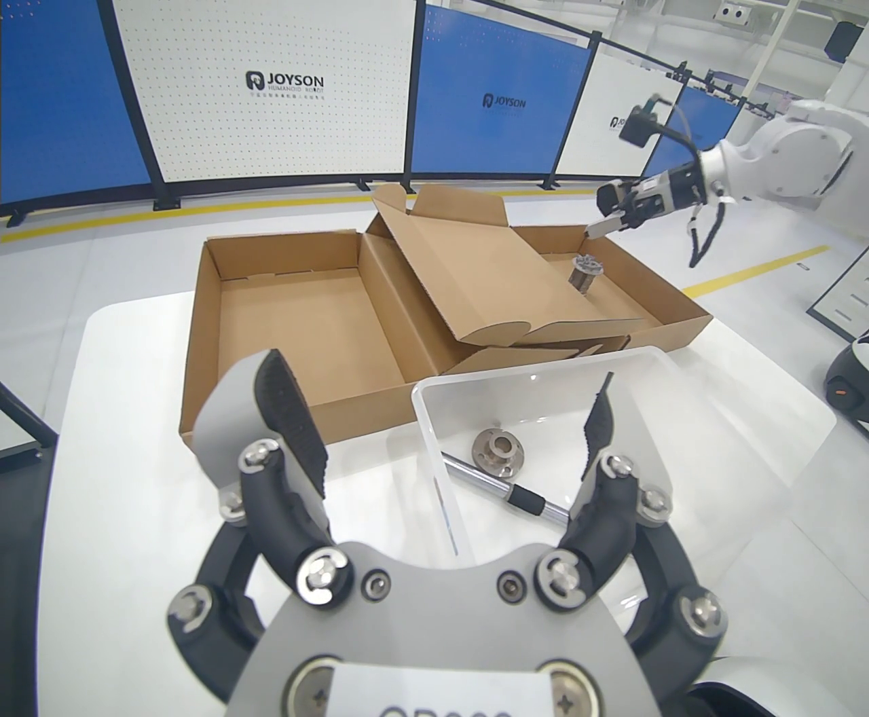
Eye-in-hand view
the long rod located at <505, 493> depth (from camera) ... 32.4 centimetres
required jaw opening for the flange located at <500, 449> ... 5.7 centimetres
